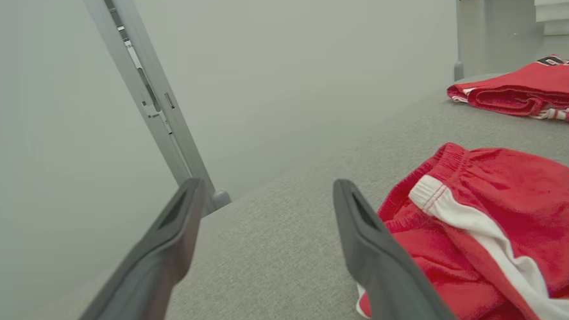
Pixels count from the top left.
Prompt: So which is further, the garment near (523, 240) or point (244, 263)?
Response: point (244, 263)

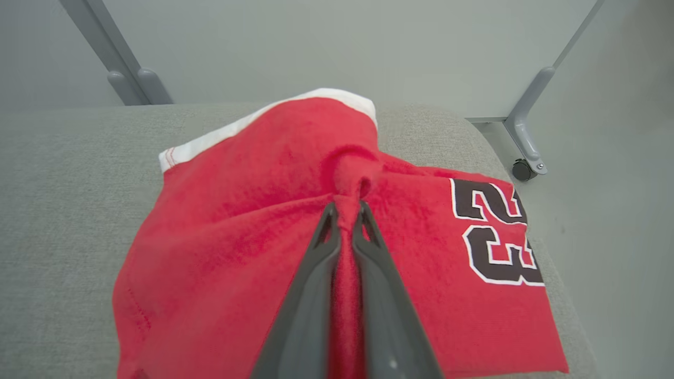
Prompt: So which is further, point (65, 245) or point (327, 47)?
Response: point (327, 47)

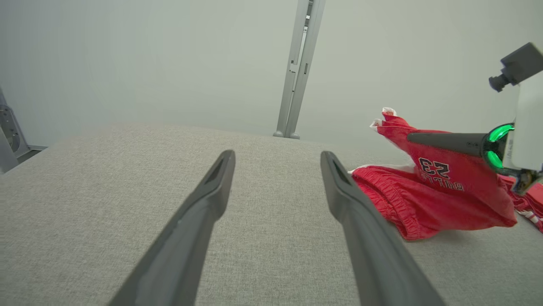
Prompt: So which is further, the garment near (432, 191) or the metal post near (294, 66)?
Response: the metal post

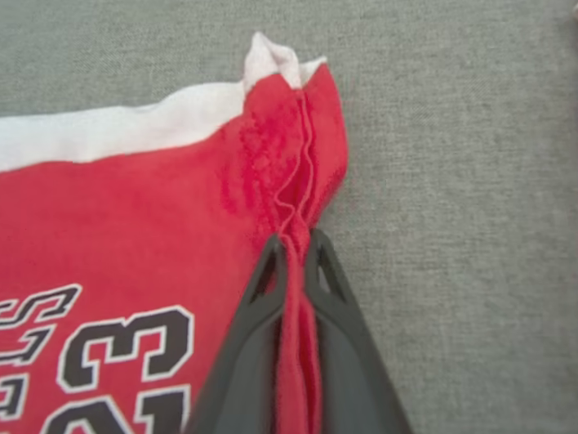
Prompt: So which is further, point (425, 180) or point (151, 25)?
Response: point (151, 25)

